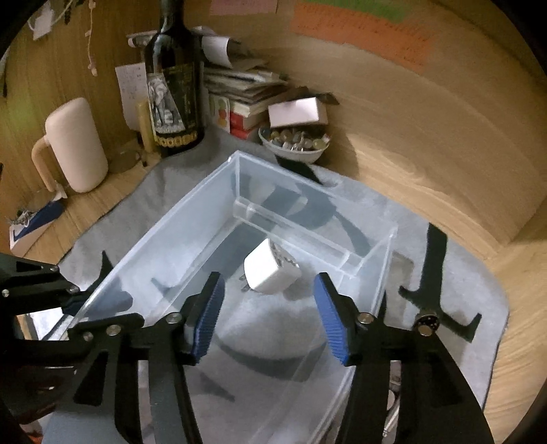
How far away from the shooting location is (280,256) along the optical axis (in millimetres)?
167

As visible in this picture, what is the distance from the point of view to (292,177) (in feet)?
0.574

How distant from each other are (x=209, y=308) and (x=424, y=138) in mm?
341

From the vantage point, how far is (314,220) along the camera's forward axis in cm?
19.7

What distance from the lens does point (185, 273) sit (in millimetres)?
189

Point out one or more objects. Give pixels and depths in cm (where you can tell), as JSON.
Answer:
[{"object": "adapter", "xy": [272, 275], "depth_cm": 15.2}, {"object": "bin", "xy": [144, 236]}]

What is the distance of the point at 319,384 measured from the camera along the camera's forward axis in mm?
137

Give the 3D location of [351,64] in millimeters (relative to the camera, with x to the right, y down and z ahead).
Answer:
(120, -234, 222)

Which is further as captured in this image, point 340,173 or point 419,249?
point 340,173

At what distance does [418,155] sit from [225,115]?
0.301 m

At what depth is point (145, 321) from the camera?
0.500 feet

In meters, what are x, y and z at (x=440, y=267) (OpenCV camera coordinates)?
(0.237, 0.058, 0.217)

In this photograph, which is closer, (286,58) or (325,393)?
(325,393)

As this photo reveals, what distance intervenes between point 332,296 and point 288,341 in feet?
0.315

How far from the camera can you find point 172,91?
0.628 feet

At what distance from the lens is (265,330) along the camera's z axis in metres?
0.165

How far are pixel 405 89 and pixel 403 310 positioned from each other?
28.9 cm

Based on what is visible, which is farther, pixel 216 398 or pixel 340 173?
pixel 340 173
